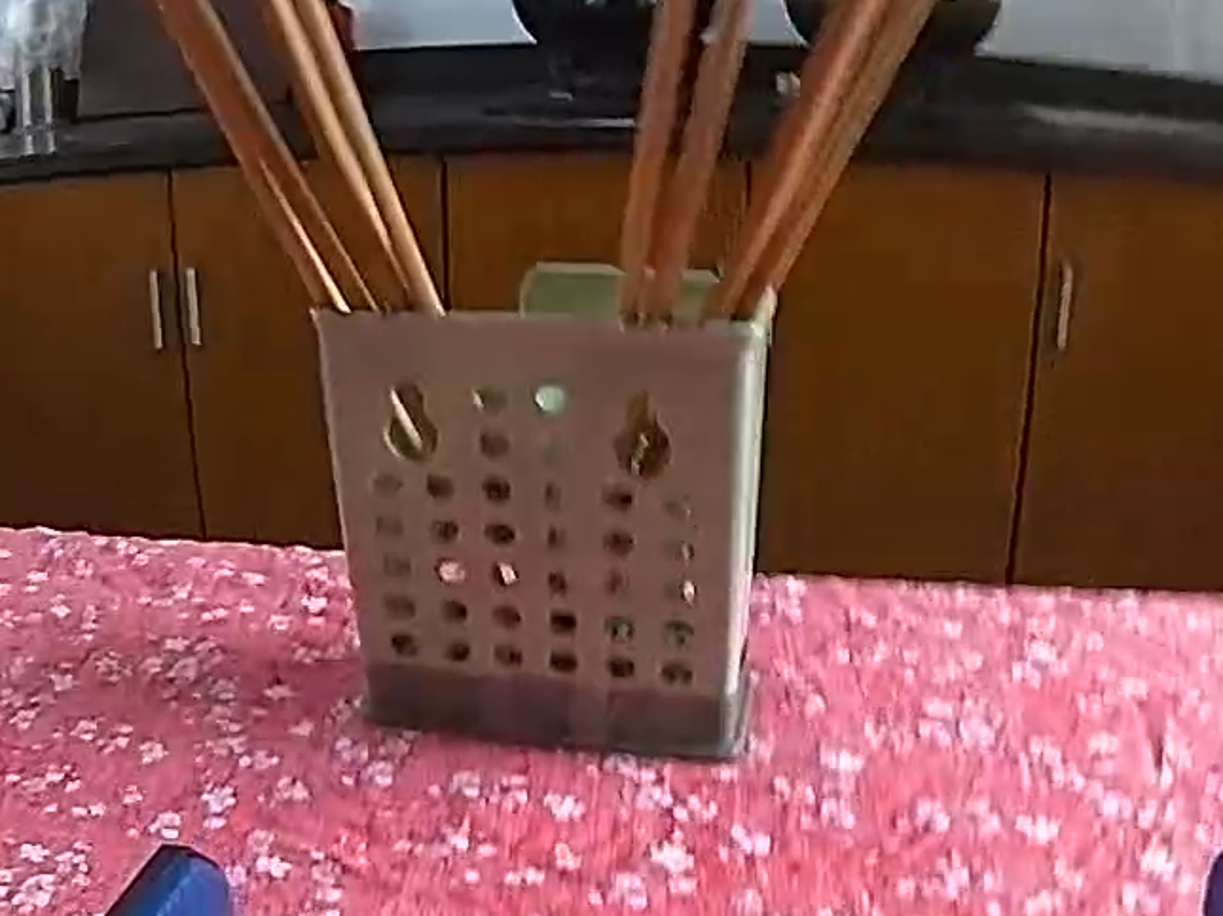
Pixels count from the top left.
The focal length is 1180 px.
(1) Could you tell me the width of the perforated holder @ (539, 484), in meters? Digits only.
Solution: 0.127
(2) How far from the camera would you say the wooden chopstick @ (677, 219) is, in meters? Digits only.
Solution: 0.293
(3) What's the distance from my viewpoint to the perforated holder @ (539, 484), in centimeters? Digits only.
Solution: 33.5
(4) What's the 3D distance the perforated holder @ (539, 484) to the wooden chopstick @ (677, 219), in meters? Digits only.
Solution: 0.089
